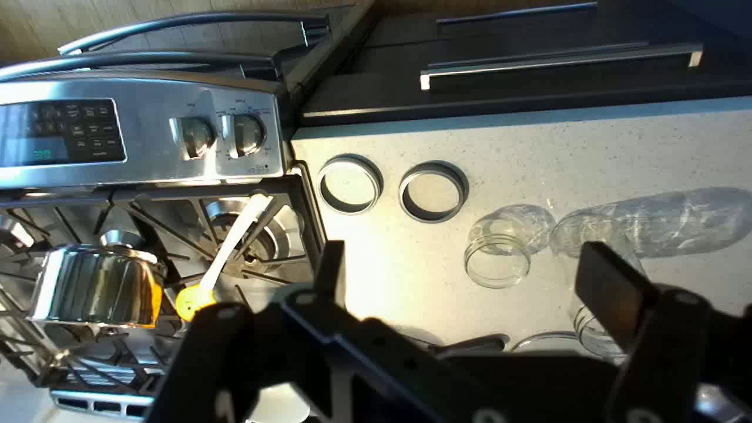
What's the range from the camera to the shiny metal utensil located at (100, 282) (millimetres)? A rough figure will do.
Roughly 617 mm
For my lab report, what is the width of the shiny metal utensil located at (100, 282) (millimetres)? A rough figure will do.
Roughly 109 mm
